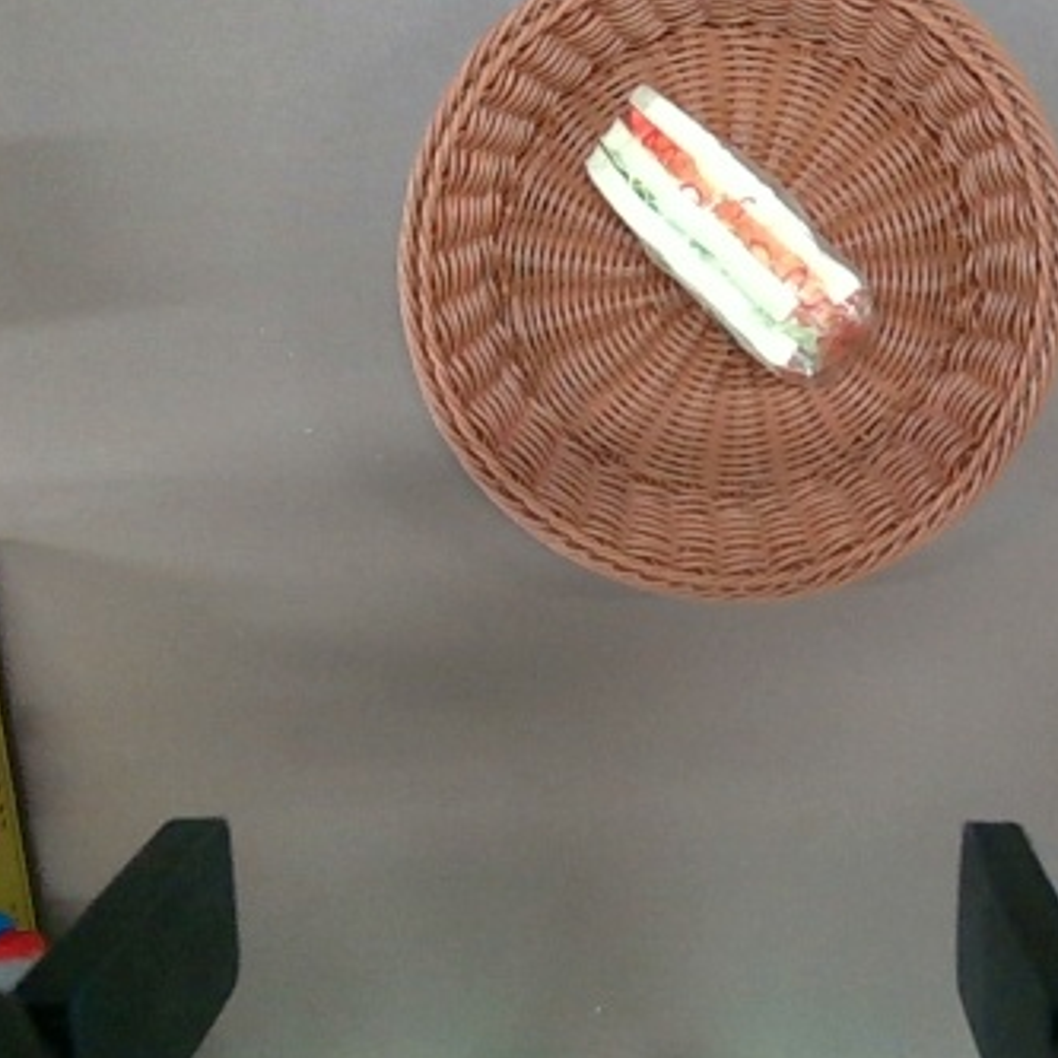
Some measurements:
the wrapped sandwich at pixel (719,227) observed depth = 493mm
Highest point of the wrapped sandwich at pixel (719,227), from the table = 128mm
